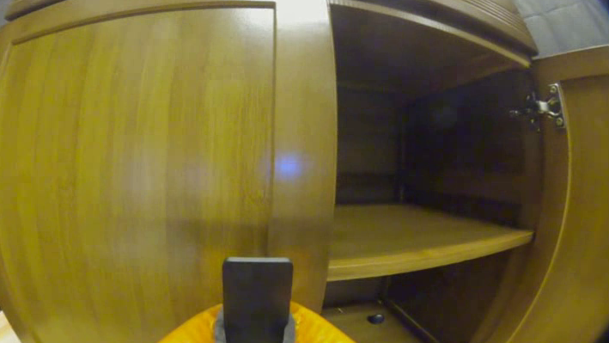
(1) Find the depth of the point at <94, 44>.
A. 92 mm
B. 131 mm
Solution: B.
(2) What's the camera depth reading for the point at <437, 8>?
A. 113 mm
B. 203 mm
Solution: B.
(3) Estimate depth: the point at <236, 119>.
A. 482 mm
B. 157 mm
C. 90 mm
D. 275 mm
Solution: B.
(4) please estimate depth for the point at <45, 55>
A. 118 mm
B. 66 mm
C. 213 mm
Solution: A.
